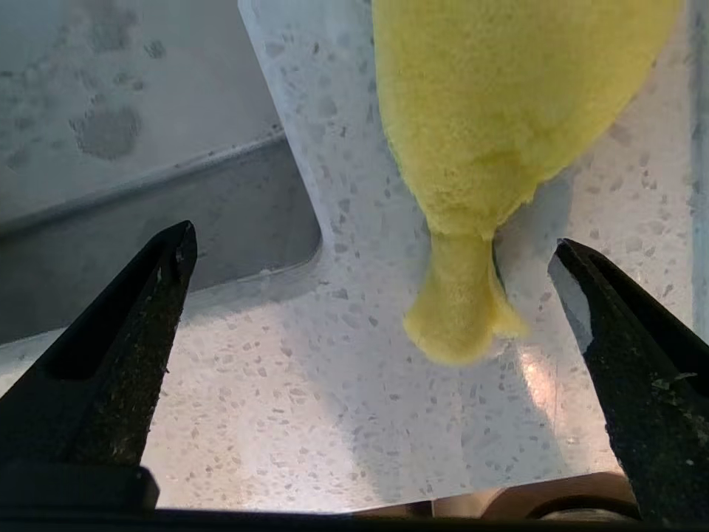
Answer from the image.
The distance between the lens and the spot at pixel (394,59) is 10.9cm.
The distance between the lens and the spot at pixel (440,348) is 12.4cm.
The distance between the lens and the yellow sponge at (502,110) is 10.7cm.
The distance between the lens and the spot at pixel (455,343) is 12.3cm.
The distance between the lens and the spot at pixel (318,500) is 18.8cm.
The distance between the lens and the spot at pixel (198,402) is 17.0cm.
